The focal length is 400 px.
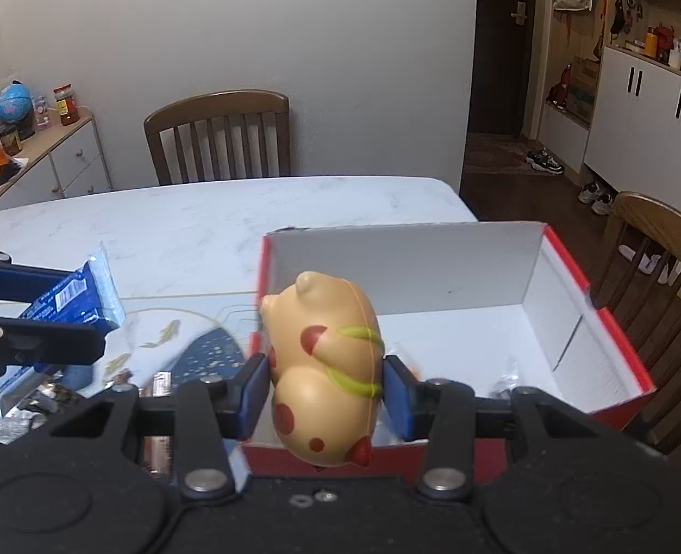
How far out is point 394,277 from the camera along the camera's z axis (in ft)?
1.32

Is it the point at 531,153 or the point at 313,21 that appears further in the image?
the point at 531,153

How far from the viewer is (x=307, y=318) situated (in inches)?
5.58

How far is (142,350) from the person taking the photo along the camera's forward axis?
0.39m

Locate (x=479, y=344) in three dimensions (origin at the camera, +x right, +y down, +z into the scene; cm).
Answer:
(14.3, 6.9, 39.4)

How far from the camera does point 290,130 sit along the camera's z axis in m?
1.26

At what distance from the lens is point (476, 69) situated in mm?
2588

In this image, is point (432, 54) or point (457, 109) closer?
point (432, 54)

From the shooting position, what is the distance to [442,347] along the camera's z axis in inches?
15.46

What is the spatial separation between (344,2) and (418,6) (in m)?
0.23

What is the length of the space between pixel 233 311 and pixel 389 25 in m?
1.05

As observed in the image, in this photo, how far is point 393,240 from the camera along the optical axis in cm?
37.4

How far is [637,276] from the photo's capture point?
5.300 feet

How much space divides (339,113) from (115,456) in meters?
1.30

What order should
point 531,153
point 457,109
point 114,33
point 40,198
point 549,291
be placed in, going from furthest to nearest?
point 531,153 → point 457,109 → point 114,33 → point 40,198 → point 549,291

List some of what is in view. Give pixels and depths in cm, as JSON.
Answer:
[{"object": "packet", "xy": [75, 299], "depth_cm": 15.1}, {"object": "white marble table", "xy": [206, 217], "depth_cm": 59.5}]

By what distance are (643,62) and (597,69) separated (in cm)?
46.0

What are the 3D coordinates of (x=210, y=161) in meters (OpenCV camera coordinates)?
(-0.431, -0.381, 1.255)
